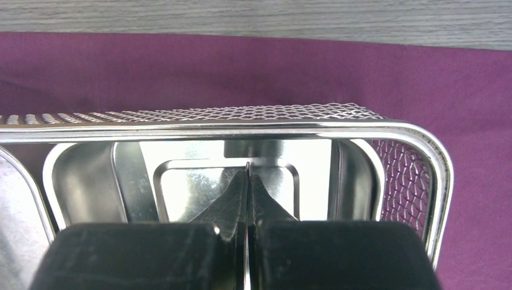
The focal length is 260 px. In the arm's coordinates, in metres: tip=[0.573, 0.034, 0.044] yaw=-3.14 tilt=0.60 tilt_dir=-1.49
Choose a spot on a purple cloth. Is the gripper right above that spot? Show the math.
Purple cloth: at (438, 87)
Spot straight below the gripper: (249, 170)
Gap right in the picture ~ 0.107 m
Gap up in the picture ~ 0.051 m
Picture right, in the arm's axes = (cos(yaw), sin(yaw)) = (cos(-3.14), sin(-3.14)) = (-1.000, -0.002)
Picture up, in the arm's axes = (-sin(yaw), cos(yaw)) = (0.002, -1.000)
Move = gap right * picture right + gap up * picture up = 0.107 * (-1.000, -0.002) + 0.051 * (0.002, -1.000) = (-0.107, -0.051) m
Goal = tip + move = (0.573, 0.034) + (-0.107, -0.051) = (0.466, -0.017) m
Length of the move = sqrt((-0.107)**2 + (-0.051)**2) = 0.119 m
Lined up (within 0.02 m)? 0.119 >= 0.02, so no
